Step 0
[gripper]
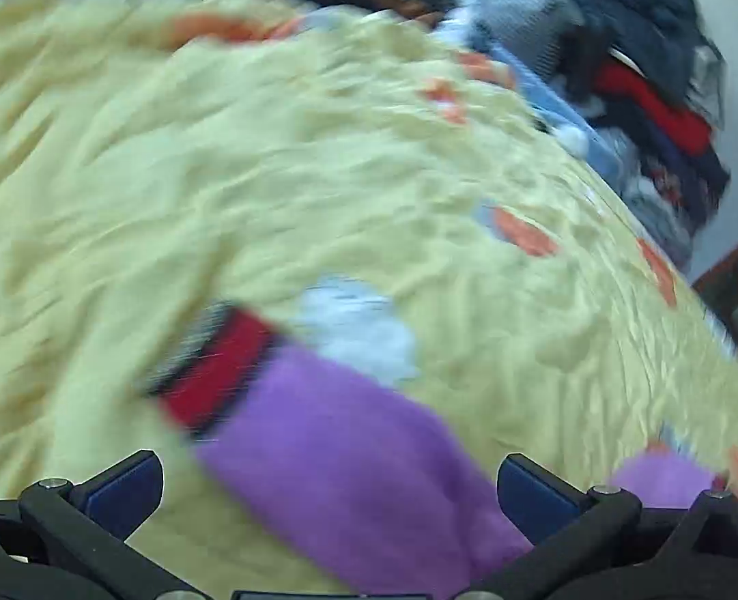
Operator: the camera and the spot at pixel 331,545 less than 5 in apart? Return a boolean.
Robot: false
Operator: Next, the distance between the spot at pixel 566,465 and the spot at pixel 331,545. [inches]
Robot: about 7.2 in
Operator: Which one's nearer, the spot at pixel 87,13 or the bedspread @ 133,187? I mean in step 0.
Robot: the bedspread @ 133,187
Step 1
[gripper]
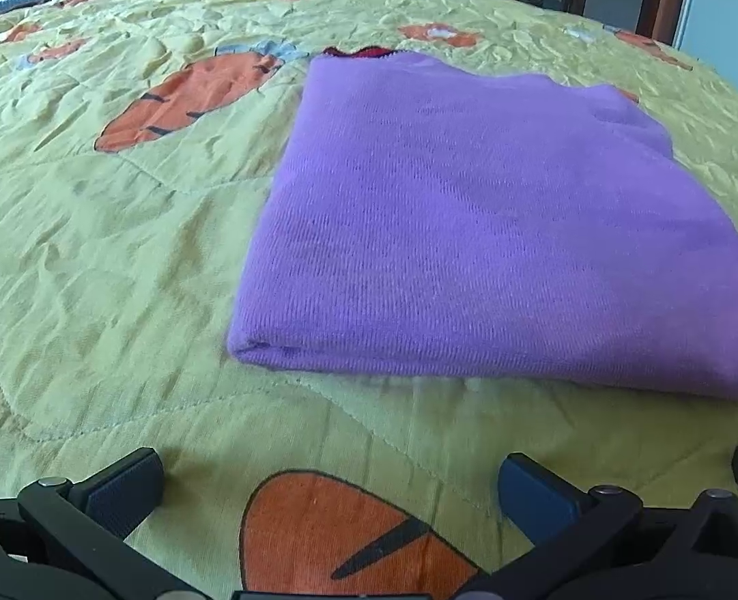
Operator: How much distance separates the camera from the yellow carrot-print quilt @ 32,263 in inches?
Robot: about 7.4 in
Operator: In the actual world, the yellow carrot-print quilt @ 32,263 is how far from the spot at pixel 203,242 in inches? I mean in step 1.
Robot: about 3.2 in
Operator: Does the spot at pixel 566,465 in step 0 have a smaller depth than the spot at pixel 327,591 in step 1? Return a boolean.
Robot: false
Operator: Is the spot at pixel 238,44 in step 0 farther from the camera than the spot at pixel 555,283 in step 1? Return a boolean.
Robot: true
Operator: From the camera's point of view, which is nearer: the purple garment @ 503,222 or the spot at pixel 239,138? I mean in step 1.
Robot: the purple garment @ 503,222
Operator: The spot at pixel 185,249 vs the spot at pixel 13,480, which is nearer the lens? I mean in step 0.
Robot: the spot at pixel 13,480
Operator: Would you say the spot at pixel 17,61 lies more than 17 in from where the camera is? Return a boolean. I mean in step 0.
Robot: false
